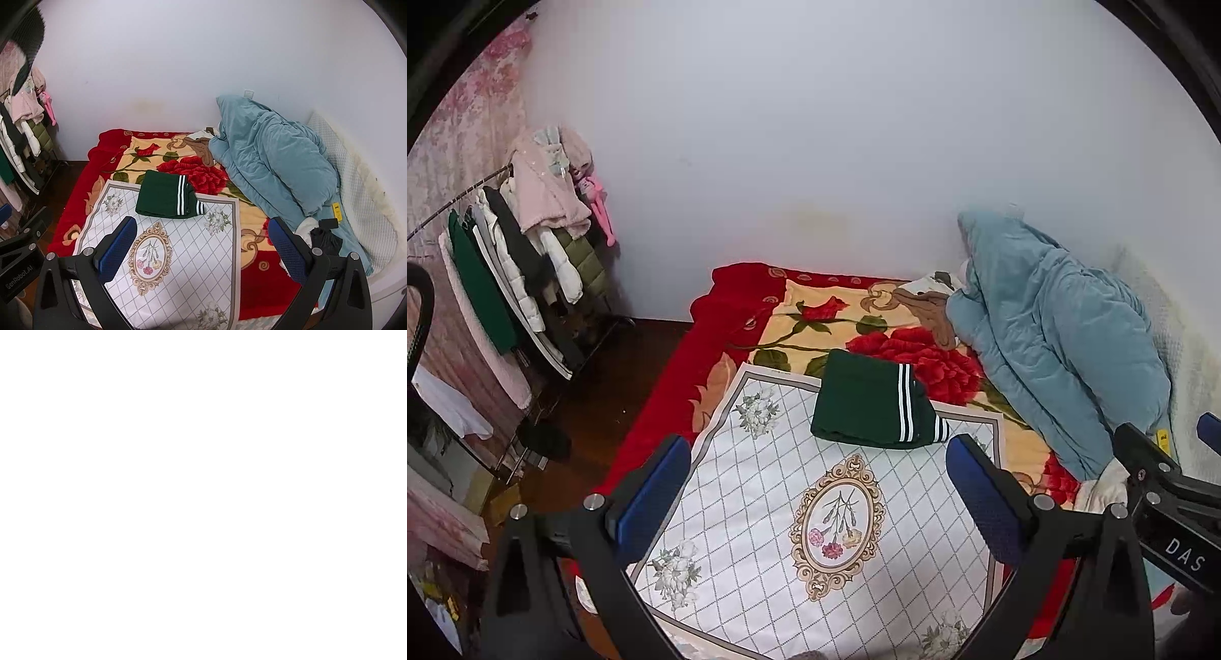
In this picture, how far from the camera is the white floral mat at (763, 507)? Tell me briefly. Approximately 24 inches.
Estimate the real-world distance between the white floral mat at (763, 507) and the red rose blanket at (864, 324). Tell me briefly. Approximately 26 inches.
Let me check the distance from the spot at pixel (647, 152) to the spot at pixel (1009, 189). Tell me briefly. Best guess: 57 inches.
